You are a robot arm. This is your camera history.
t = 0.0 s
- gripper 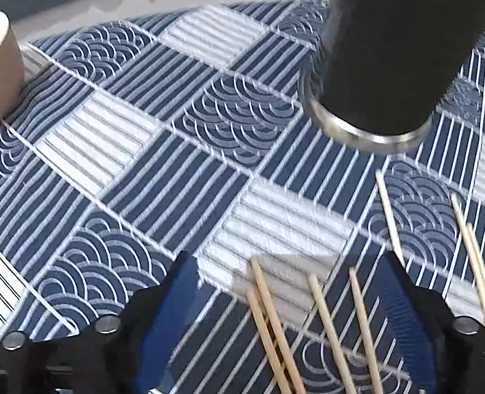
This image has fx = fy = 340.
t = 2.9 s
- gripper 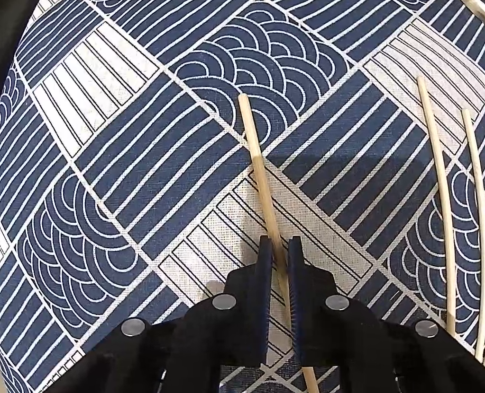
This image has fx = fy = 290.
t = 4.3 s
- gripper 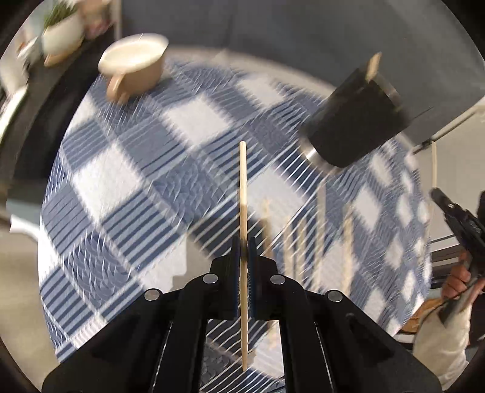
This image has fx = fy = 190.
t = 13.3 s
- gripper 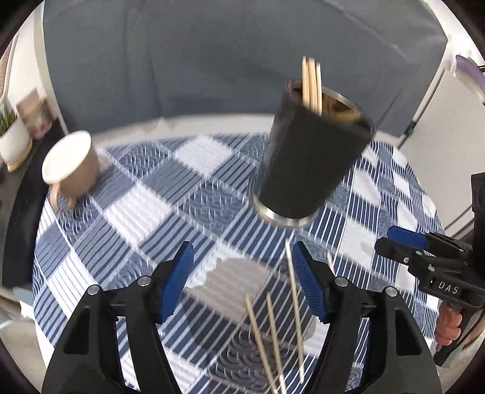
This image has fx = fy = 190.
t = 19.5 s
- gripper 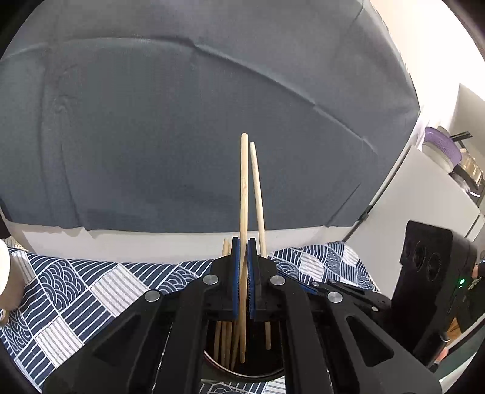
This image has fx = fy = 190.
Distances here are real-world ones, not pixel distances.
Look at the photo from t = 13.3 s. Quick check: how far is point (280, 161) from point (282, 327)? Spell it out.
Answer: nineteen centimetres
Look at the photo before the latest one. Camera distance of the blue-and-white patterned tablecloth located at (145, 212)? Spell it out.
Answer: twenty-three centimetres
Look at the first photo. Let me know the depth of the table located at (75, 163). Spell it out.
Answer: twenty-three centimetres
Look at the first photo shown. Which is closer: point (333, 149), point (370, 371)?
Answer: point (370, 371)
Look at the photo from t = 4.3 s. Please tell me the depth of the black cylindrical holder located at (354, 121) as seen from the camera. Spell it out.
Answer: twenty centimetres
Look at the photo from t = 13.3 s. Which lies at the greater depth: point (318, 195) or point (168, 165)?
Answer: point (168, 165)
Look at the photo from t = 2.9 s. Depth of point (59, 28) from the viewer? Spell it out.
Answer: seventeen centimetres
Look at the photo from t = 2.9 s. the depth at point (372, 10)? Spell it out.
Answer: fifteen centimetres
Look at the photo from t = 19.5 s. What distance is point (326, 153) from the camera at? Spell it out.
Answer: thirty-six centimetres
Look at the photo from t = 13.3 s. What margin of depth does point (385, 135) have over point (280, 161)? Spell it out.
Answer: thirty-eight centimetres
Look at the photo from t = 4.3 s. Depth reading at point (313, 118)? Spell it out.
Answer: twenty-seven centimetres
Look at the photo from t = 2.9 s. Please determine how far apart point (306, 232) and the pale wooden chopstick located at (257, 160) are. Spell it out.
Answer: four centimetres
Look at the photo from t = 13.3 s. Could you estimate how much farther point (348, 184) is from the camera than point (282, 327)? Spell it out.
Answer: sixteen centimetres
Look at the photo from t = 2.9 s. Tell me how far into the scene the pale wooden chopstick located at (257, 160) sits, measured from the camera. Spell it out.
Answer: fourteen centimetres
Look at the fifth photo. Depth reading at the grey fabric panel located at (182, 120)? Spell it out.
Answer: twenty-one centimetres
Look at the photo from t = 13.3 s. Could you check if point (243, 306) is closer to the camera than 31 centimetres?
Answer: yes
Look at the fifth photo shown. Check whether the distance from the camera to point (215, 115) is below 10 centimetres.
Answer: no
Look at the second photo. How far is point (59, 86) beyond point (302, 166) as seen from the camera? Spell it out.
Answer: two centimetres
